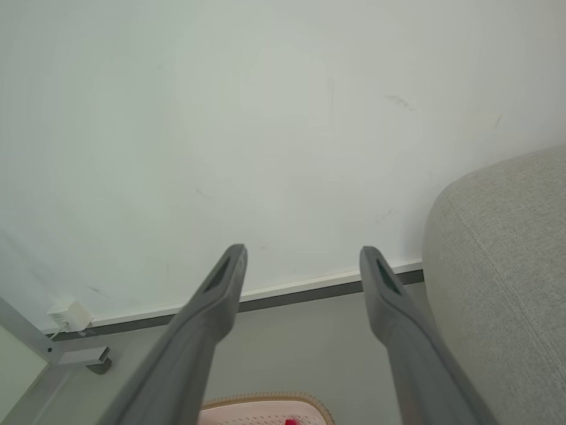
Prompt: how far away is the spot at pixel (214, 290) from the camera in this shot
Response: 0.086 metres

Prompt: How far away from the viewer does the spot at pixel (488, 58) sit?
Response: 0.437 metres

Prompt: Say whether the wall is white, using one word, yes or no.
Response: Yes

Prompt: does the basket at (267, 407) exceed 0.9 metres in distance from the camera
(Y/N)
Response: N

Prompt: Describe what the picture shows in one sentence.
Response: Two open grey gripper fingers point toward a scuffed white wall above a grey floor, with a light pink basket partly in view at the bottom, a rounded grey fabric-covered piece of furniture on the right, and a white socket box low on the left.

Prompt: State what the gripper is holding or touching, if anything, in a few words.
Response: Nothing

